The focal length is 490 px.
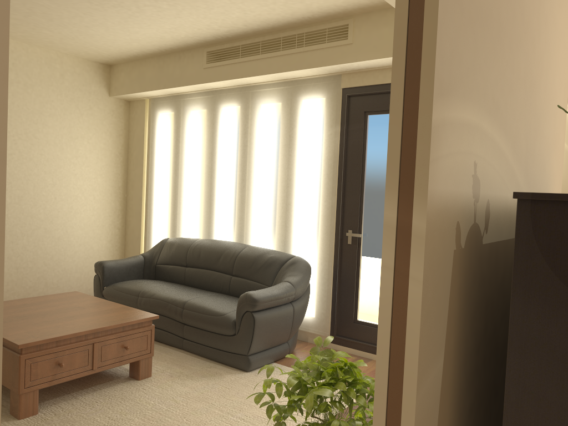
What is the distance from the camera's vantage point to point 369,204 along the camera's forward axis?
14.8ft

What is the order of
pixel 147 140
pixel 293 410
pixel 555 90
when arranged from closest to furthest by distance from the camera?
pixel 293 410 → pixel 555 90 → pixel 147 140

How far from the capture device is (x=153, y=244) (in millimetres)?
6289

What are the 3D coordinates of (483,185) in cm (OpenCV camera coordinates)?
(62, -9, 153)

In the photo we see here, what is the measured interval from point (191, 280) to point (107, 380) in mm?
1639

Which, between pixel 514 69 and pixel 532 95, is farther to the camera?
pixel 532 95

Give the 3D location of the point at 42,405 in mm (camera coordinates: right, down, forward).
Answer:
(-1579, 1260, 3215)

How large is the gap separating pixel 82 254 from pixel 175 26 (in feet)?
10.3

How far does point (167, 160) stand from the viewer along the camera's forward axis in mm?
6107

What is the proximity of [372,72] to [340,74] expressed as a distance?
33 centimetres

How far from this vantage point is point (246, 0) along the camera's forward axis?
3.98 metres

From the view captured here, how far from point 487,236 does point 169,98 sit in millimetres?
5164

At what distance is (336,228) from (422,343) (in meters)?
3.47

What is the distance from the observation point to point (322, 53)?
438 cm

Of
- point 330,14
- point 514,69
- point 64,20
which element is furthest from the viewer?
point 64,20

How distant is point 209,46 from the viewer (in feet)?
17.2

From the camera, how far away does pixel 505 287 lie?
1.83m

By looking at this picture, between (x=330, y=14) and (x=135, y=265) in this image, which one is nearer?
(x=330, y=14)

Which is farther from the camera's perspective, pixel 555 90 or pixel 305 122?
pixel 305 122

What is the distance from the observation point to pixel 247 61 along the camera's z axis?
4.93 metres

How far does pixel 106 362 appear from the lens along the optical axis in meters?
3.46

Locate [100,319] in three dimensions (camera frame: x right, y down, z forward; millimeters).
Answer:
(-1335, 777, 3581)

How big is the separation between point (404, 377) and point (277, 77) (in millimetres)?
4073
